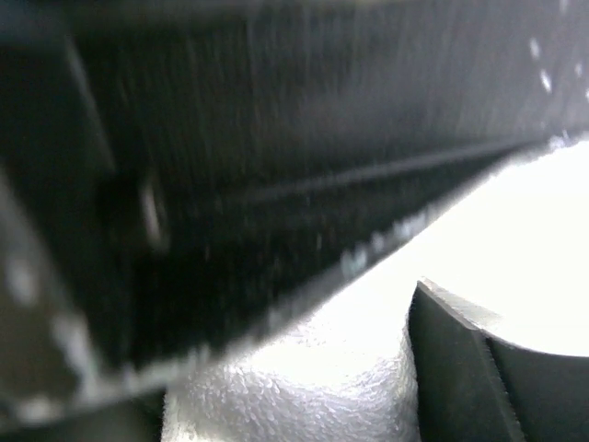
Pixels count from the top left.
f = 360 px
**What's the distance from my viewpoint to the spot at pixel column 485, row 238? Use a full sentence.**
The depth of the spot at pixel column 485, row 238 is 149 millimetres.

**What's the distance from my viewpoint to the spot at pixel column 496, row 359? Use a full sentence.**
The depth of the spot at pixel column 496, row 359 is 61 millimetres.

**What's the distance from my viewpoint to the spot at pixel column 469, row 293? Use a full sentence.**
The depth of the spot at pixel column 469, row 293 is 150 millimetres.

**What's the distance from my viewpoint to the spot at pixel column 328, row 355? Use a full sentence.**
The depth of the spot at pixel column 328, row 355 is 77 millimetres.

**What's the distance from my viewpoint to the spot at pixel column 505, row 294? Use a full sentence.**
The depth of the spot at pixel column 505, row 294 is 150 millimetres.

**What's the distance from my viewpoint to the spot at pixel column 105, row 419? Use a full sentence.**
The depth of the spot at pixel column 105, row 419 is 68 millimetres.

